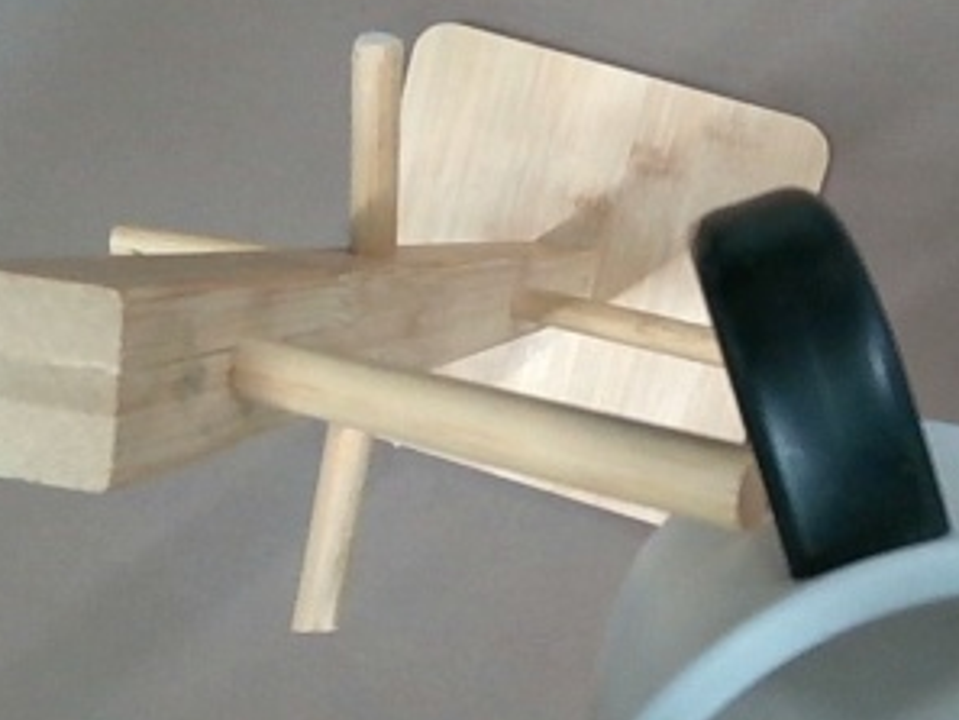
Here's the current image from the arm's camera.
[request] The length of the black handle @ (812, 353) is what?
(A) 26 mm
(B) 37 mm
[reply] (B) 37 mm
[request] Which object has the greater depth, the black handle @ (812, 353) or the cup @ (954, 699)?
(A) the black handle
(B) the cup
[reply] (B) the cup
[request] Set the gripper width for the black handle @ (812, 353): how wide is it?
(A) 73 mm
(B) 27 mm
(C) 44 mm
(D) 16 mm
[reply] (D) 16 mm
